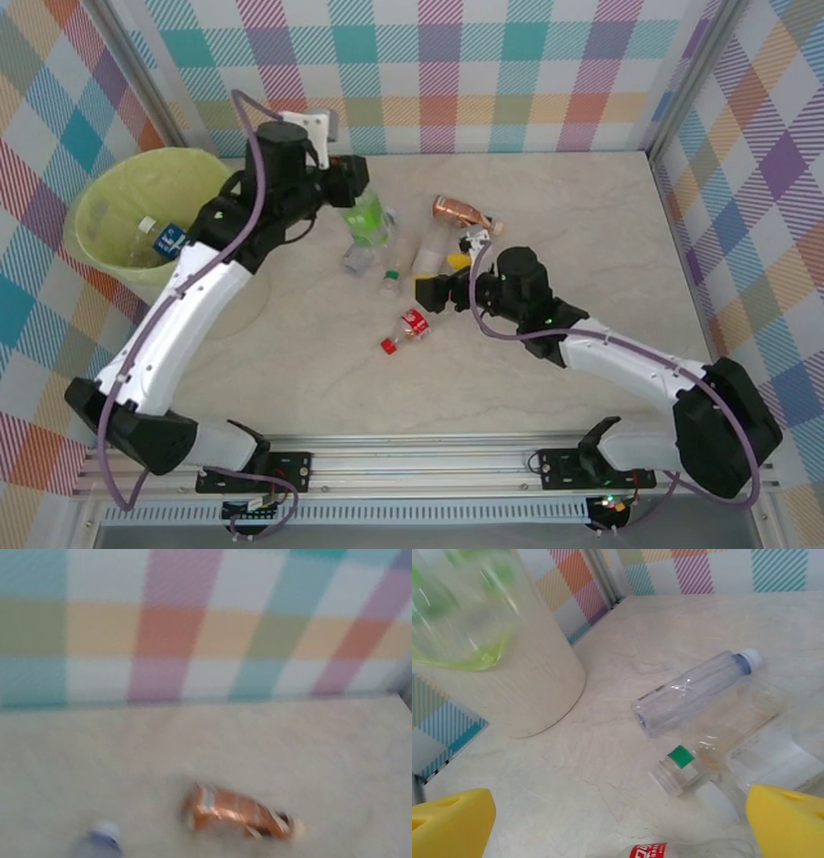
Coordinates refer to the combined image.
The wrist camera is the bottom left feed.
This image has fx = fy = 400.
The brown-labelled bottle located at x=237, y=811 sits 49 cm from the camera.
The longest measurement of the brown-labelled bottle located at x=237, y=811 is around 17 cm.
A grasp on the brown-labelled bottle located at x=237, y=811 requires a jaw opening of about 5 cm.
